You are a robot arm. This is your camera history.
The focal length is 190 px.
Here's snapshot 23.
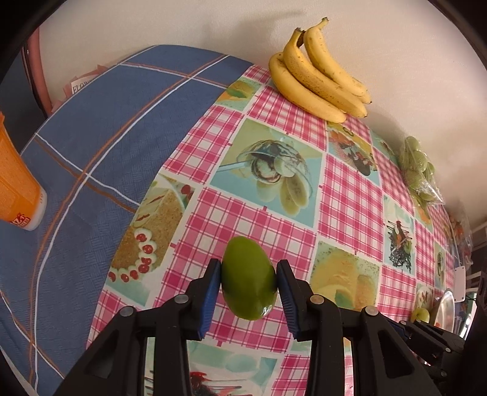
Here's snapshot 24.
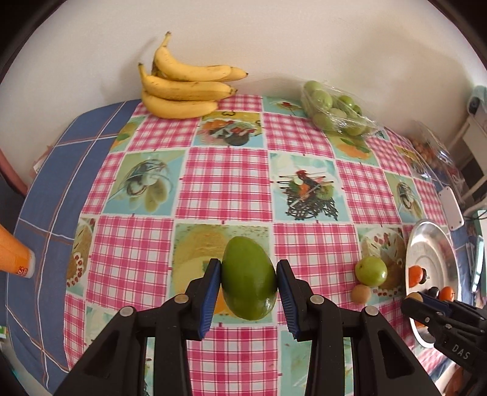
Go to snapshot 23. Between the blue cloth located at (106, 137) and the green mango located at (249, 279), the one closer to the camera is the green mango.
